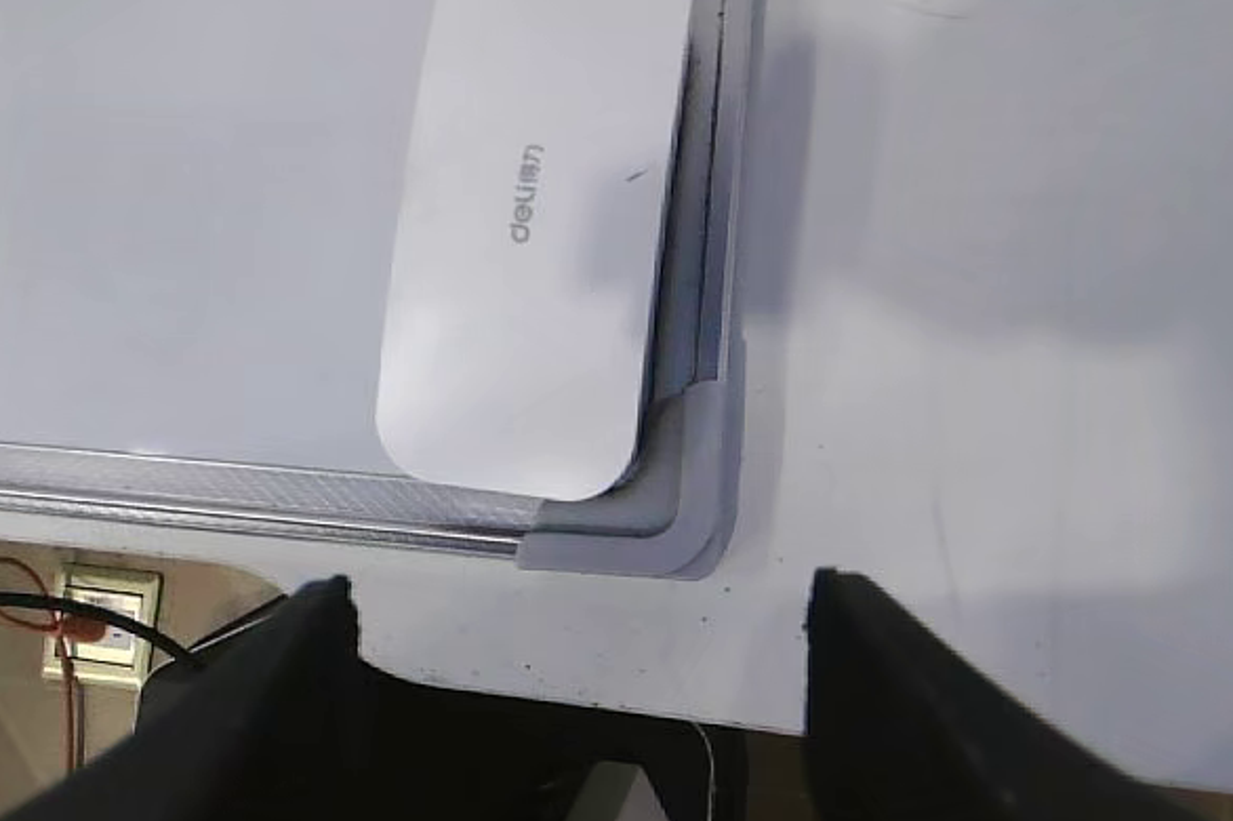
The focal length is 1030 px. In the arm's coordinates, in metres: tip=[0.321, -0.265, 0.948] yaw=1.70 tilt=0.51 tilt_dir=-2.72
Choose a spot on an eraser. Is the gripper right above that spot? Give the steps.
Eraser: pixel (531, 226)
Spot straight below the gripper: (649, 564)
Gap right in the image ≈ -0.024 m
Gap up in the image ≈ 0.077 m
Image right, in the arm's axes = (cos(yaw), sin(yaw)) = (cos(1.70), sin(1.70)) = (-0.129, 0.992)
Image up, in the arm's axes = (-sin(yaw), cos(yaw)) = (-0.992, -0.129)
Move = gap right * image right + gap up * image up = -0.024 * (-0.129, 0.992) + 0.077 * (-0.992, -0.129) = (-0.073, -0.034) m
Target = tip + move = (0.321, -0.265) + (-0.073, -0.034) = (0.248, -0.299) m
Distance to move = sqrt((-0.073)^2 + (-0.034)^2) = 0.081 m
Lined up (within 0.02 m)? 0.081 >= 0.02, so no
